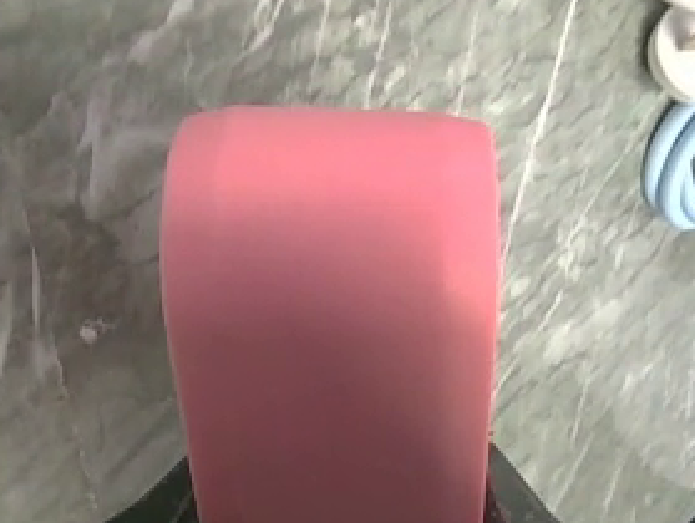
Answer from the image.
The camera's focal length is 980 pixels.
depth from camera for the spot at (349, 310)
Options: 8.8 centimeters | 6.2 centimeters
8.8 centimeters
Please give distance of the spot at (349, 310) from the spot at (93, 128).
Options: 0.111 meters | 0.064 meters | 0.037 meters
0.111 meters
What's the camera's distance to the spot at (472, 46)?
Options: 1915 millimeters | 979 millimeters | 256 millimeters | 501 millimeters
256 millimeters
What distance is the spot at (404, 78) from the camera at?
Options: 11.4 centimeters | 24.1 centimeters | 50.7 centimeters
24.1 centimeters
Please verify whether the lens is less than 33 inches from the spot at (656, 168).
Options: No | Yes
Yes
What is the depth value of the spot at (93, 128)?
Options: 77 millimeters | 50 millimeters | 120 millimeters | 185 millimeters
185 millimeters
